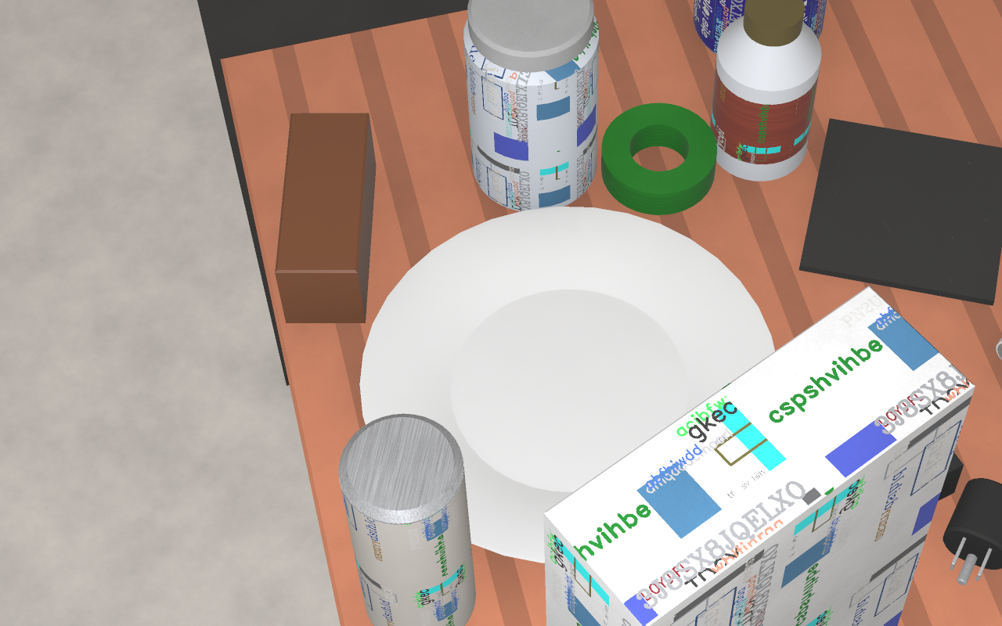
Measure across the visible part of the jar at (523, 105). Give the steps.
Real span ≈ 6.6 cm
Opposite edges: (468, 105), (597, 105)
Span in pixels = 597 − 468 = 129 px
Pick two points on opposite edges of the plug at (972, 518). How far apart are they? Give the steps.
Real span ≈ 4.2 cm
Opposite edges: (972, 479), (972, 569)
Span in pixels = 569 − 479 = 90 px
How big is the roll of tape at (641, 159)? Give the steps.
Real span ≈ 6.1 cm
Opposite edges: (601, 159), (715, 159)
Span in pixels = 715 − 601 = 114 px
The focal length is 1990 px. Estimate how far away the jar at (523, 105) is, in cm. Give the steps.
Distance from the camera = focal length × real span ÷ span in pixels = 1990 × 6.6 ÷ 129 = 101.8 cm
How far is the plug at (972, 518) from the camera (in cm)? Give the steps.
Distance from the camera = focal length × real span ÷ span in pixels = 1990 × 4.2 ÷ 90 = 92.9 cm
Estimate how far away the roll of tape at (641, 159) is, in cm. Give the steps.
Distance from the camera = focal length × real span ÷ span in pixels = 1990 × 6.1 ÷ 114 = 106.5 cm
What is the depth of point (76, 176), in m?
2.119
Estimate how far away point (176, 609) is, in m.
1.838
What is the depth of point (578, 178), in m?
1.057
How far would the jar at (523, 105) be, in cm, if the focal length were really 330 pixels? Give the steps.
Distance from the camera = focal length × real span ÷ span in pixels = 330 × 6.6 ÷ 129 = 16.9 cm
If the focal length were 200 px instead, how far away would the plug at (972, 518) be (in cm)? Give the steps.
Distance from the camera = focal length × real span ÷ span in pixels = 200 × 4.2 ÷ 90 = 9.3 cm
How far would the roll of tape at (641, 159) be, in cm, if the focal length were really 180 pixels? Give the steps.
Distance from the camera = focal length × real span ÷ span in pixels = 180 × 6.1 ÷ 114 = 9.6 cm
